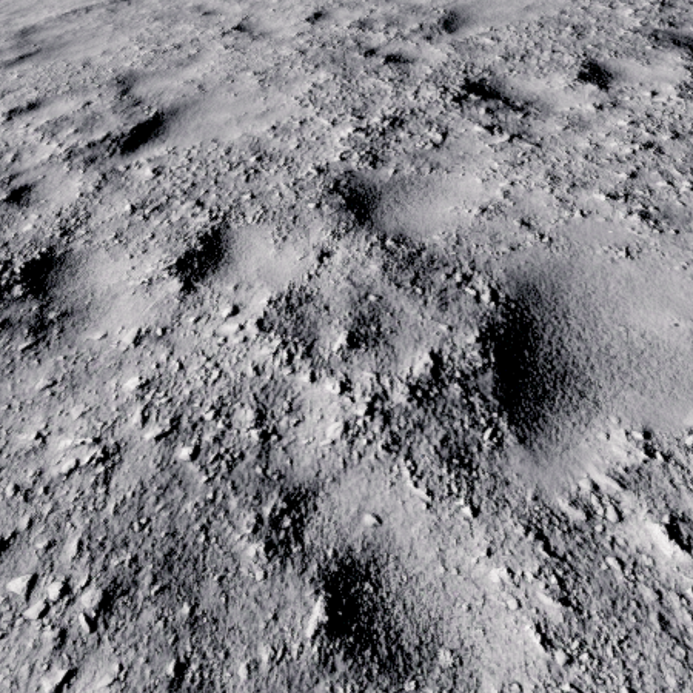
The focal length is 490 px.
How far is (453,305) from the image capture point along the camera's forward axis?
8.73 feet

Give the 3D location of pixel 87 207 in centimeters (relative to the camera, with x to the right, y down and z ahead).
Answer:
(-197, -104, 367)

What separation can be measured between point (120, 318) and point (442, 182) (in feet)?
7.75

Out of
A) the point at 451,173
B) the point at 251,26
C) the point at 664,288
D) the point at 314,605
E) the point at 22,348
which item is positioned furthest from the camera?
the point at 251,26

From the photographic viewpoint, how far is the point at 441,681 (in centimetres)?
138

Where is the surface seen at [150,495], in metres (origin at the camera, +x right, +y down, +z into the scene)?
(-0.78, 0.59, 1.83)

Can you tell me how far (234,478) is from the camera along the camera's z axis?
1898 mm

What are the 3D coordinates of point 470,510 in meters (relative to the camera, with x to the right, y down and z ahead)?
(0.44, 0.60, 1.79)

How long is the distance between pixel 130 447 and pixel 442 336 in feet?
5.08

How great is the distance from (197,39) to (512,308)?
6.59 m

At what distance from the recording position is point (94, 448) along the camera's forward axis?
199cm

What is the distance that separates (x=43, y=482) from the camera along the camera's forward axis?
1.86 m

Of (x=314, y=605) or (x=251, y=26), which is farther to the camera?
(x=251, y=26)

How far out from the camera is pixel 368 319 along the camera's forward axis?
2.60 m

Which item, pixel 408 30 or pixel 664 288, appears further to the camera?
pixel 408 30

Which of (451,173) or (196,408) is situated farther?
(451,173)

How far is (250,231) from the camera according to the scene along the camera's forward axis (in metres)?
3.30

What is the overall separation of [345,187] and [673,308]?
216 centimetres

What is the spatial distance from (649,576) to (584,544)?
0.64 feet

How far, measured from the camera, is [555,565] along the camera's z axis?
1.64 meters

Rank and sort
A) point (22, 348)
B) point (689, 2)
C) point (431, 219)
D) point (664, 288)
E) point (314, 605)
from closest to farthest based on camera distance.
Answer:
1. point (314, 605)
2. point (22, 348)
3. point (664, 288)
4. point (431, 219)
5. point (689, 2)

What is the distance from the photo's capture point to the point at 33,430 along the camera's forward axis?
206cm

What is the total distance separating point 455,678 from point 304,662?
1.46 ft
